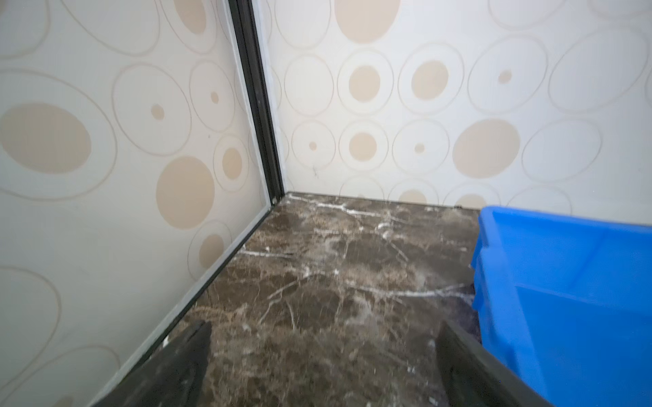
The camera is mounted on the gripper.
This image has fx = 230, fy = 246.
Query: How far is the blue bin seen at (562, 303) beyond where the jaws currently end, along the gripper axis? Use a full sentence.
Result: The approach-axis offset between the TCP and the blue bin seen at (562, 303) is 11.9 cm.
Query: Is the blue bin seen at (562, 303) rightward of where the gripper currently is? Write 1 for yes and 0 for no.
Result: 1
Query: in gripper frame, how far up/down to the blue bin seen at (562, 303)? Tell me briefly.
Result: Move the gripper 12.2 cm down.
